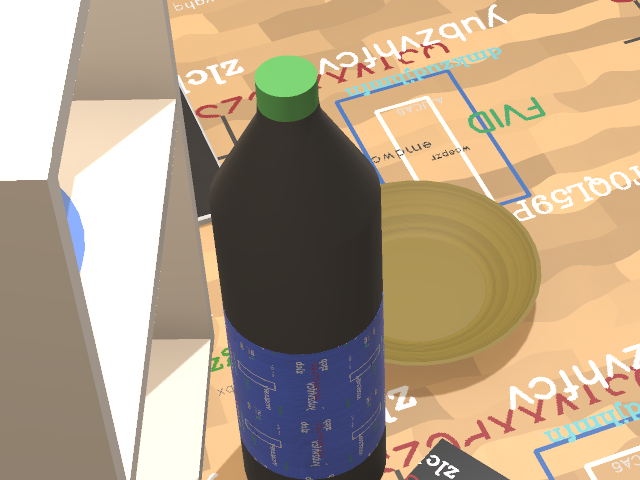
> How far back from the lens is the bottle at <302, 286>?
31.8 inches.
> Report the depth value at the point at <479, 308>.
41.8 inches.
> As seen in the photo, which lies farther from the camera: the point at <455, 316> or the point at <359, 295>?
The point at <455, 316>.
> Judge whether the plate at <451, 272> lies more than 80 inches away from the camera.
No.
> how far is it the plate at <451, 272> to the bottle at <302, 286>
11.5 inches.
> Guess how far the point at <434, 228> is from the lens.
43.6 inches.
